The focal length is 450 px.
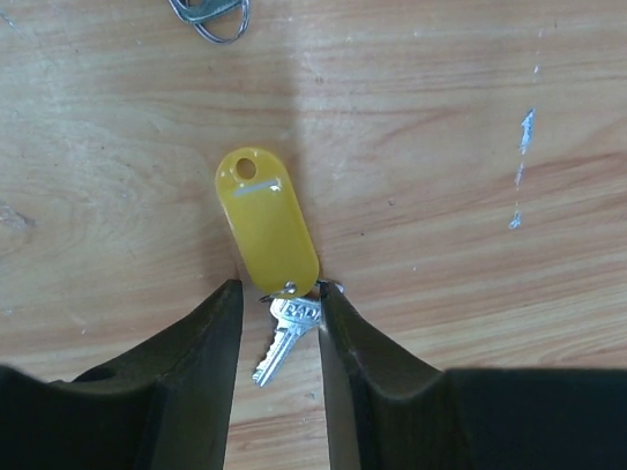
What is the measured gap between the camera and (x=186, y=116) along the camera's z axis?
12.4 cm

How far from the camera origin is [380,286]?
0.535 ft

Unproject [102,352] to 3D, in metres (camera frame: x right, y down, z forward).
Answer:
(-0.074, 0.041, 0.154)

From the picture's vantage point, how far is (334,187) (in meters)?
0.142

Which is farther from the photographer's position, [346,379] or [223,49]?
[223,49]

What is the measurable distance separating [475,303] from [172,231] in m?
0.116

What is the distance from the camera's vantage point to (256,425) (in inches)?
7.29

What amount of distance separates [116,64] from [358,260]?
0.095 metres

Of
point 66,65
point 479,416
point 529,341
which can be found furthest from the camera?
point 529,341

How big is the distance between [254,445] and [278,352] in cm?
5.3

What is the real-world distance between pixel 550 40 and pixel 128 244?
0.140 m

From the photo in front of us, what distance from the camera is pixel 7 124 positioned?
11.6 centimetres

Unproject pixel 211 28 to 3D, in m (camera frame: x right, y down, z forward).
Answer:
(-0.026, -0.053, 0.114)

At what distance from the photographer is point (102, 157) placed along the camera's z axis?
12.4 centimetres

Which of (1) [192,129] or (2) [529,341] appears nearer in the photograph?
(1) [192,129]

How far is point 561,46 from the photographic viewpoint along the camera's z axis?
13.4 centimetres

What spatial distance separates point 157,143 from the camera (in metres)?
0.125

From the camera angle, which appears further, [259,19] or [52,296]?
[52,296]

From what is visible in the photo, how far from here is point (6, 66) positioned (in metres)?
0.110

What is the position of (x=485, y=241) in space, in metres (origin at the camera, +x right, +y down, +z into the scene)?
(0.061, 0.003, 0.162)

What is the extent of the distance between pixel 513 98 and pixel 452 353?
0.102 m

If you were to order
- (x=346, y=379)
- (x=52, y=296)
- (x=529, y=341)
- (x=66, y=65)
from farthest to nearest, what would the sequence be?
(x=529, y=341), (x=52, y=296), (x=66, y=65), (x=346, y=379)

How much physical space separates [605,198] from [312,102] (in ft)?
0.372
